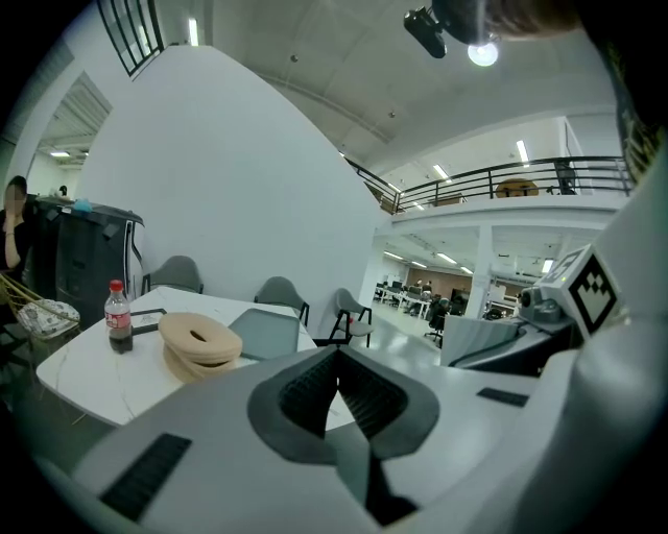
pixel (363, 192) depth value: 1855 millimeters
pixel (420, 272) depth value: 6160 millimeters
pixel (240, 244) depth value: 1342 millimeters
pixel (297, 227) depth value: 1562 millimeters
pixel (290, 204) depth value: 1498 millimeters
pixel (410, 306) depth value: 5867 millimeters
